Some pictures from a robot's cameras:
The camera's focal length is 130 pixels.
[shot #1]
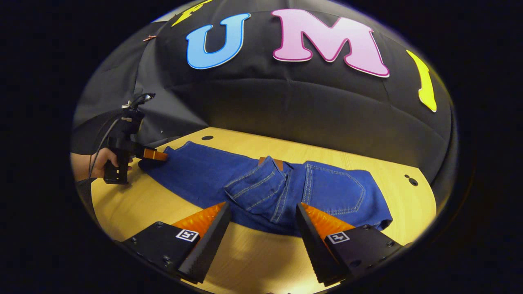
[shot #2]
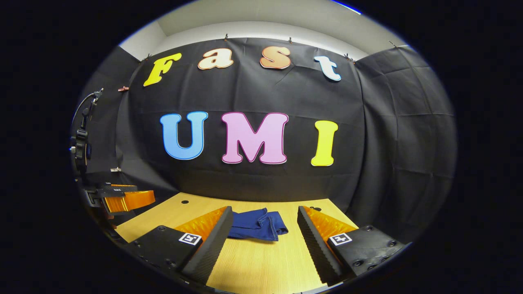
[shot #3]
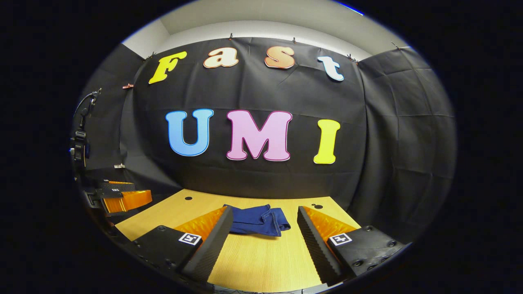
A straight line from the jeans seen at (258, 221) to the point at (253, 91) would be 786mm long.
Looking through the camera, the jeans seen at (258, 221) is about 525mm away.
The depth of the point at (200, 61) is 647mm.
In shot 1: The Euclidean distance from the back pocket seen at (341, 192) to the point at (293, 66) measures 378mm.
